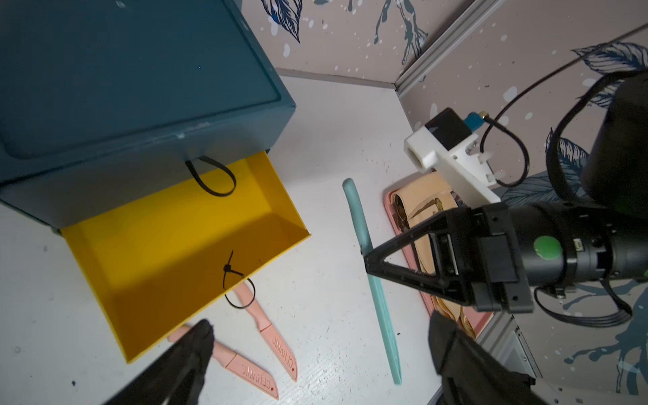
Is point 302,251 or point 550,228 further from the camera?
point 302,251

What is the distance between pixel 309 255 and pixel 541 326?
28.02 inches

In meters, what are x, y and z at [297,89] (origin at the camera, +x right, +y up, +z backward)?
(-0.062, 0.251, -0.534)

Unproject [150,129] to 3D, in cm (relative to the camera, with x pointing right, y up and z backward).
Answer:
(-11.0, 4.3, -14.2)

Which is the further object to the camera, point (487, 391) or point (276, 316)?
point (276, 316)

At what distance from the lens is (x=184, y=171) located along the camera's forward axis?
193mm

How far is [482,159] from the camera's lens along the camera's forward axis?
0.181 m

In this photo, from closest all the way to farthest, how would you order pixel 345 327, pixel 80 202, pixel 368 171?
pixel 80 202 < pixel 345 327 < pixel 368 171

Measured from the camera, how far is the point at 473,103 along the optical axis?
664mm

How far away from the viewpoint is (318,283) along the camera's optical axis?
40.9 centimetres

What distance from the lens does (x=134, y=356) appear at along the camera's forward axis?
16.6 centimetres

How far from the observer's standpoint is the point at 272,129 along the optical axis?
222 mm

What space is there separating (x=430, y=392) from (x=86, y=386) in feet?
1.768

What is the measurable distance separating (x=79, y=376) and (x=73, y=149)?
26.4 centimetres

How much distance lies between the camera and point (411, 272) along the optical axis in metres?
0.179

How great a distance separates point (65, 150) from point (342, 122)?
521 millimetres

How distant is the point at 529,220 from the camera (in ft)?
0.507

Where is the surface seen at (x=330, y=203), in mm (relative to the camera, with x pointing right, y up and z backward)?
(13, -1, -477)

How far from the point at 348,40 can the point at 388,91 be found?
0.220 m

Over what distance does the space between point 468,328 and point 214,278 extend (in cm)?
60.2

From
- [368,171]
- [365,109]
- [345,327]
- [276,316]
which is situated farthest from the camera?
[365,109]

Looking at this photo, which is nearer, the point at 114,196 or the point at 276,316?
the point at 114,196

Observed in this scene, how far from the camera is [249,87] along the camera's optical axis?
19.1 centimetres
